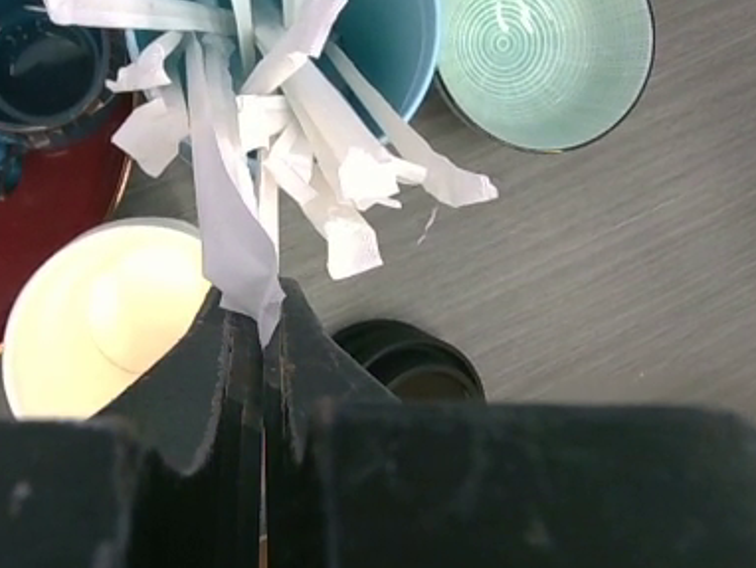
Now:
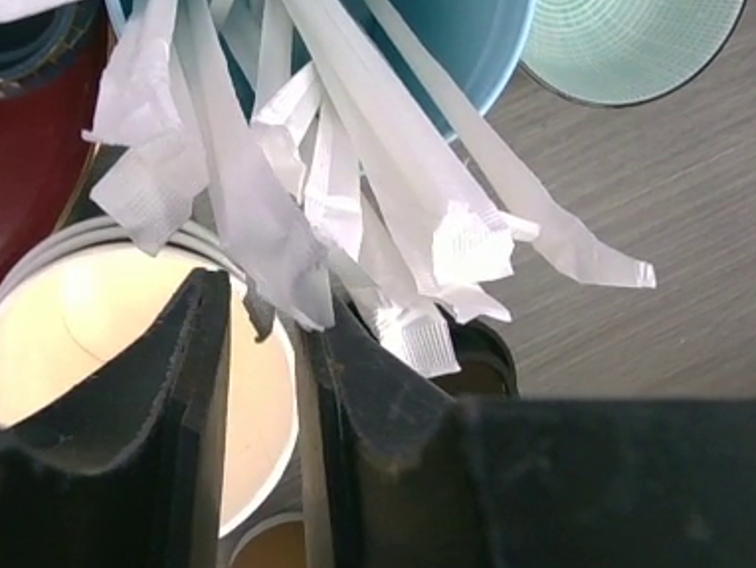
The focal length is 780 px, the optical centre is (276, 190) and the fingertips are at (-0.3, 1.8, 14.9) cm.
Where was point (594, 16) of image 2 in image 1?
[535, 86]
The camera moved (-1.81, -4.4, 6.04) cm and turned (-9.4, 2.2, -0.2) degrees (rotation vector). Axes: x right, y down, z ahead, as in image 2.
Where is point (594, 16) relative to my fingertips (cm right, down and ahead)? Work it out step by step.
Match in image 1: (535, 86)
Lens distortion: small
Without the rotation = (535, 86) rotated by (9.4, -2.2, 0.2) degrees = (511, -45)
Shift in x = 511 - 594 = -83 px
Pixels from centre = 511 - 276 = 235 px
Depth = (focal length * move right - pixels from centre * move ahead) / shift = (780 * (-1.81) - 235 * 6.04) / (-83) = (-1411.8 - 1419.4) / (-83) = -2831.2 / (-83) = 34.1 cm
Right of the camera = (x - centre x) * depth / focal length = (594 - 276) * 34.1 / 780 = 13.9 cm
Down from the camera = (y - centre y) * depth / focal length = (16 - 190) * 34.1 / 780 = -7.6 cm
From the fingertips = (right, down, depth) - fingertips = (13.9, -7.6, 34.1) - (-0.3, 1.8, 14.9) = (14.2, -9.4, 19.2) cm
Would closing now pinch that exact spot? no
